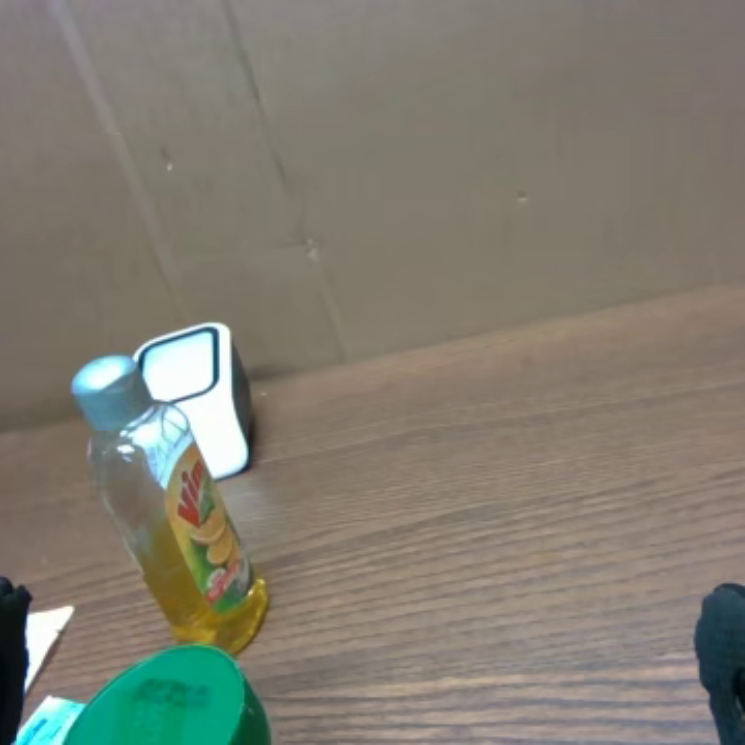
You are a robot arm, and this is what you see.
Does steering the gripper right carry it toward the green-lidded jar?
no
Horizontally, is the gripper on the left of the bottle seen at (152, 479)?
no
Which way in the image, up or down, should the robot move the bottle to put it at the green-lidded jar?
down
